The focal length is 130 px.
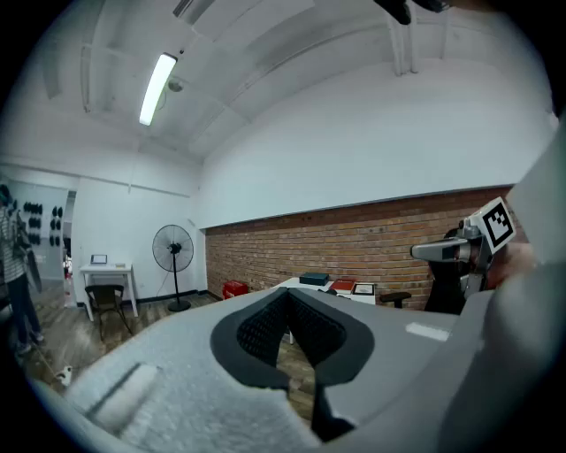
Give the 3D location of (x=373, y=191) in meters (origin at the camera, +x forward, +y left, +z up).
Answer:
(0.914, -0.697, 0.256)

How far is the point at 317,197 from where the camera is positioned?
1.180 metres

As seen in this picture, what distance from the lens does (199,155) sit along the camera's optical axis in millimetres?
2666

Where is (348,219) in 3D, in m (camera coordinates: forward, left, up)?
(1.145, -0.578, 0.041)

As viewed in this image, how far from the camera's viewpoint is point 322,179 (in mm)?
1159

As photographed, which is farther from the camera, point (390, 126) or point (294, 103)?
point (294, 103)

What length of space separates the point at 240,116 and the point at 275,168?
122.4 cm

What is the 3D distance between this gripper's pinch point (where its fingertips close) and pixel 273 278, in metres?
1.572

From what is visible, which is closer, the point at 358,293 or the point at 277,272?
the point at 358,293

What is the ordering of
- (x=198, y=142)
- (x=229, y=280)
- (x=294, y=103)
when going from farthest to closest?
(x=198, y=142) → (x=229, y=280) → (x=294, y=103)

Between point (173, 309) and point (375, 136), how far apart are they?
3.496 metres

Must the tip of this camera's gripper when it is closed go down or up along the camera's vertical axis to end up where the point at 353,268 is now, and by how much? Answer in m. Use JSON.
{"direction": "down", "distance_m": 0.340}

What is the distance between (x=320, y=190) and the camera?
116.4 cm

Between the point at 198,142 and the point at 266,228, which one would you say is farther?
the point at 198,142

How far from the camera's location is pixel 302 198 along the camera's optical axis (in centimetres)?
126.0

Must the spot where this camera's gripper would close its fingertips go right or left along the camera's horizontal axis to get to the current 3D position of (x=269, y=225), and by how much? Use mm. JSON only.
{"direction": "left", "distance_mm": 197}

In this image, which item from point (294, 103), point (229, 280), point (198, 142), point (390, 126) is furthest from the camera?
point (198, 142)

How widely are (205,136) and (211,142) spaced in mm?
206

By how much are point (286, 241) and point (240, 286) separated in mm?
961

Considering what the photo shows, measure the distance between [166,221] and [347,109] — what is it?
3337 mm

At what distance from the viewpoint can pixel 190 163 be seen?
8.354 ft

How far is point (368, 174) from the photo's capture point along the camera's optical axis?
0.939 metres

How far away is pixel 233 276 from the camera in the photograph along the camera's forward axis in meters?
2.023

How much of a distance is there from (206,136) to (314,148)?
2287 mm

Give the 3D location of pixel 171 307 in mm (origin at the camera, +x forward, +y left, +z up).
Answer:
(1657, 1942, -1430)

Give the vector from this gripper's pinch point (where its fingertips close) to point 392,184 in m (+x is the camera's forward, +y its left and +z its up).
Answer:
(0.725, -0.816, 0.358)

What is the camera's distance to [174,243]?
6.183 feet
